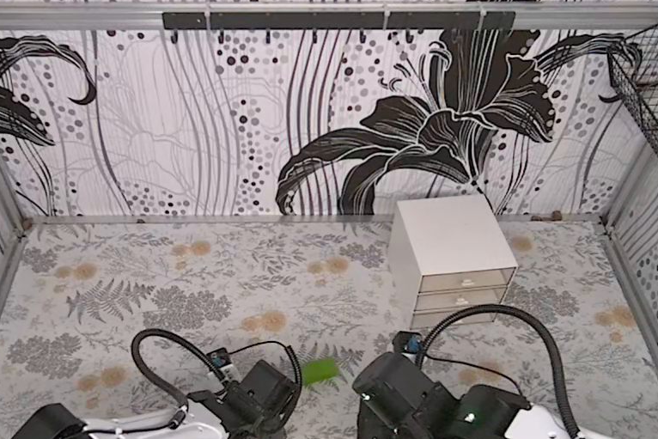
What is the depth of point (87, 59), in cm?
101.3
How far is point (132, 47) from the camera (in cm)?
99.8
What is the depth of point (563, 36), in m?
0.994
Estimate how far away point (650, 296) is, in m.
1.165
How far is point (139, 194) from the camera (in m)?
1.230
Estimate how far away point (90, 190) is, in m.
1.224
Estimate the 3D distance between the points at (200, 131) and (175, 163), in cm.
8.7
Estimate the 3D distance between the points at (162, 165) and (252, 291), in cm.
29.4
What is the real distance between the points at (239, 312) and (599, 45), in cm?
73.0
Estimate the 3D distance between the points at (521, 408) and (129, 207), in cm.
90.0
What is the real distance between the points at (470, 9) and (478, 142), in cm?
27.2
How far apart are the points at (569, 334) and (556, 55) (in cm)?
46.2
